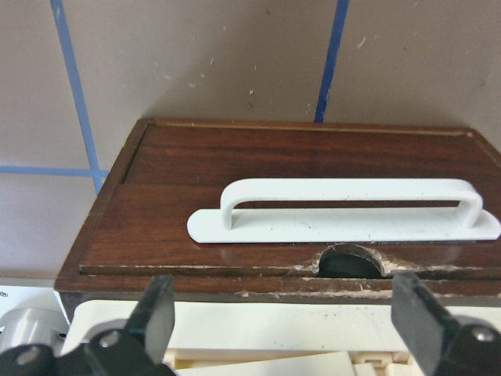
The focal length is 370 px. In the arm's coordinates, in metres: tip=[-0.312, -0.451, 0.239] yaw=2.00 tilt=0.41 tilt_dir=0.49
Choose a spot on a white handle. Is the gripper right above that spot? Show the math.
White handle: at (249, 189)
Where the gripper would land: (274, 178)
Error right in the picture ≈ -0.016 m
Error up in the picture ≈ -0.004 m
Picture right, in the arm's axes = (cos(yaw), sin(yaw)) = (cos(2.00), sin(2.00)) = (-0.416, 0.909)
Picture up, in the arm's axes = (-sin(yaw), cos(yaw)) = (-0.909, -0.416)
Move = error right * picture right + error up * picture up = -0.016 * (-0.416, 0.909) + (-0.004) * (-0.909, -0.416) = (0.010, -0.013) m
Goal = tip + move = (-0.312, -0.451) + (0.010, -0.013) = (-0.302, -0.464) m
Distance to move = sqrt(0.010^2 + (-0.013)^2) = 0.016 m
Lined up (within 0.02 m)? 0.016 < 0.02, so yes
